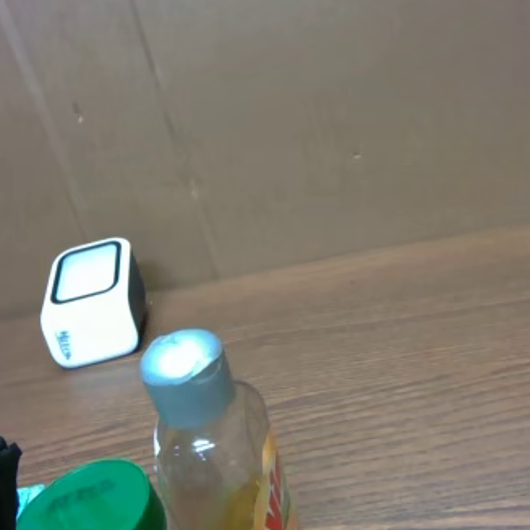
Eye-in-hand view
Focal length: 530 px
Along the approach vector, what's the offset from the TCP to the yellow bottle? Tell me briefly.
Estimated 0.07 meters.
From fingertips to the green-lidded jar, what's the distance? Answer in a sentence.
Distance is 0.18 meters.
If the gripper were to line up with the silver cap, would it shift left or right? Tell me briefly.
Left!
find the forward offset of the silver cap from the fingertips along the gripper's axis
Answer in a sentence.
I'd say 0.08 meters.
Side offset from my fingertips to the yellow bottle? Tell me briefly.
Roughly 0.03 meters left for the yellow bottle.
